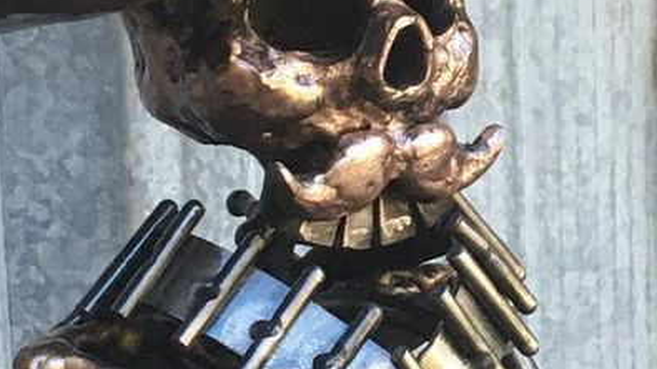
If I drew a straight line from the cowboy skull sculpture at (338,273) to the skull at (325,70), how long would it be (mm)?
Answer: Roughly 50 millimeters in a straight line.
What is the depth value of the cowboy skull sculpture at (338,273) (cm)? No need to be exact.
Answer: Roughly 57 centimeters from the viewpoint.
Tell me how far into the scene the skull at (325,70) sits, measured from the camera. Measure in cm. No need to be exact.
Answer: Roughly 53 centimeters.
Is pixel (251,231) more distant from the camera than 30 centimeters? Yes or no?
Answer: yes
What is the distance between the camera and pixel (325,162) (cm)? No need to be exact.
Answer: The depth is 54 centimeters.
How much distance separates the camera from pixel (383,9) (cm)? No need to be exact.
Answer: The camera is 53 centimeters from pixel (383,9).
